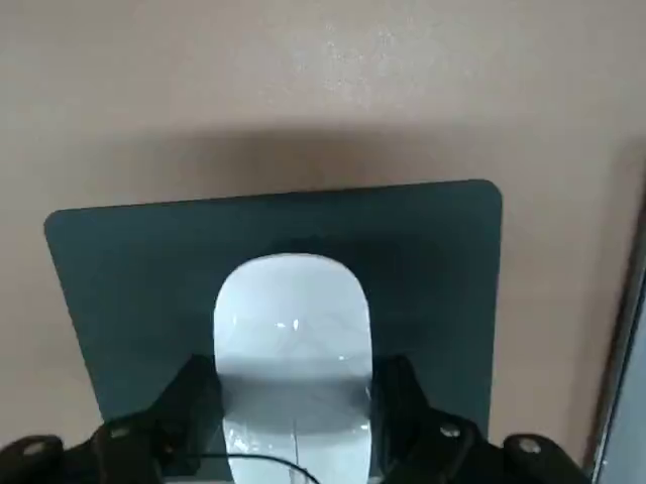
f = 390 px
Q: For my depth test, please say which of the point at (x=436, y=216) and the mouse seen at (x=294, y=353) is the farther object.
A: The point at (x=436, y=216)
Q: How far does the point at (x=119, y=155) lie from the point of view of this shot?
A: Around 169 mm
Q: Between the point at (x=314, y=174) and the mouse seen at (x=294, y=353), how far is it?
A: Around 77 mm
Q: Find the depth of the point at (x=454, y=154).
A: Around 164 mm
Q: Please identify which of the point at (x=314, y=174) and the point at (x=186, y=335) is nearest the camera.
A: The point at (x=314, y=174)
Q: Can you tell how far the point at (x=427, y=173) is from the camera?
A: Around 166 mm
